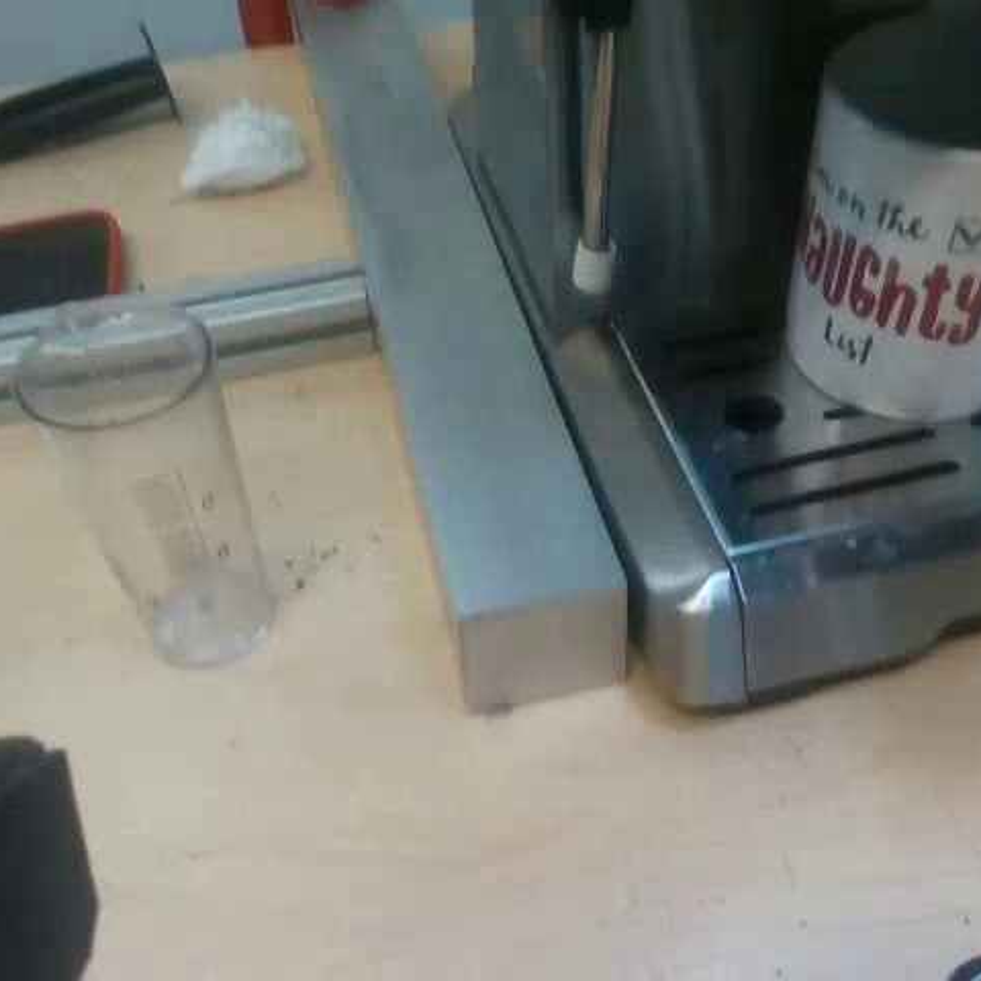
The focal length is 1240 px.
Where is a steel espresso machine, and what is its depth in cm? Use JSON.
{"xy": [806, 540], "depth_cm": 34.9}
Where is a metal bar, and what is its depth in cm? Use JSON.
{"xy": [520, 540], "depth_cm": 36.5}
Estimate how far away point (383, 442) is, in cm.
46.2
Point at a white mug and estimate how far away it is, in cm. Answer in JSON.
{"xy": [959, 174], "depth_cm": 31.5}
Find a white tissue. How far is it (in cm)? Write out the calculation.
Location: (248, 148)
Edge pixels: (186, 165), (295, 129)
Size in pixels = √((295 − 186)² + (165 − 129)²) = 115 px
Real size ≈ 5.2 cm
Depth = focal length × real size / size in pixels = 1240 × 5.2 / 115 = 56.1 cm
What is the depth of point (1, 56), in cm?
72.5
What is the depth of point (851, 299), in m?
0.356
